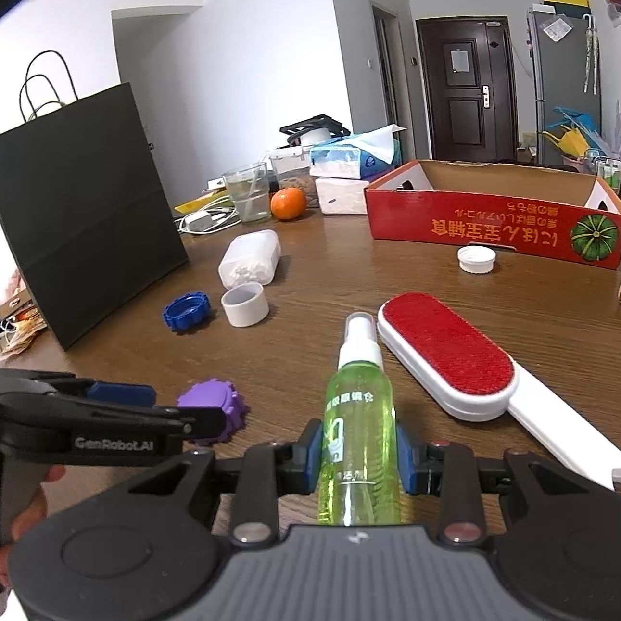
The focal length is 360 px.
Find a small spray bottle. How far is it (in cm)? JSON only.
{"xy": [359, 480], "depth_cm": 11.0}
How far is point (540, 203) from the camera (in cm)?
33.7
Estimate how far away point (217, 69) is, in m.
2.42
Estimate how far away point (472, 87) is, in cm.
351.5
